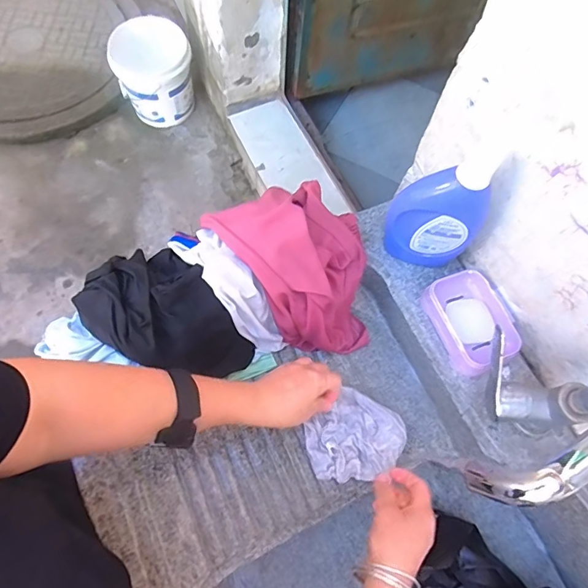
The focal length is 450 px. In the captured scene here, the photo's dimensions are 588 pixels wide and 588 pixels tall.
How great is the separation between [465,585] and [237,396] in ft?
1.424

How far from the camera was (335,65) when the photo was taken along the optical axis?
150.7 centimetres

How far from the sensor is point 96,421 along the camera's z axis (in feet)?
1.193

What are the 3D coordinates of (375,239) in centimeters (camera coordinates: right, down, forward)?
(11.6, -7.8, 63.5)

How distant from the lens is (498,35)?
440 mm

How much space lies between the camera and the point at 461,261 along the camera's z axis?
614 mm

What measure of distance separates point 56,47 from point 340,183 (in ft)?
4.493

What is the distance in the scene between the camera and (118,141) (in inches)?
67.93

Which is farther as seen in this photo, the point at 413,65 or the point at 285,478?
the point at 413,65

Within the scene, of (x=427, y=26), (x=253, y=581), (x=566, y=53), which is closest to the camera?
(x=566, y=53)

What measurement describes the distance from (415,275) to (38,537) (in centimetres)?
50.2

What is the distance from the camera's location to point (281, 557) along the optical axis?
63.2 cm

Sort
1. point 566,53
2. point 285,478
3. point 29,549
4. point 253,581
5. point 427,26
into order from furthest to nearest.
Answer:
point 427,26 > point 253,581 > point 285,478 > point 566,53 > point 29,549

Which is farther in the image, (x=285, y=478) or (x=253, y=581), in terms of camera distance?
(x=253, y=581)

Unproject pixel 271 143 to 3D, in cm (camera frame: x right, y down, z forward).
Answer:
(-7.5, -50.0, 149.2)

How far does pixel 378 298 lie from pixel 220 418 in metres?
0.329

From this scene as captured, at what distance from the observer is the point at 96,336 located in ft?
1.698

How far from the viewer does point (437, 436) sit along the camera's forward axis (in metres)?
0.602

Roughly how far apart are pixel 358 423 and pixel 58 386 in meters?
0.366

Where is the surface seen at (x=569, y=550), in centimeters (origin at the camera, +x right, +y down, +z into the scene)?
(36.0, 33.5, 58.5)

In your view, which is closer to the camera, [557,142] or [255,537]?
[557,142]

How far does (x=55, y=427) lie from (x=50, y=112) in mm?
1766

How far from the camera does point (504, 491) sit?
306mm
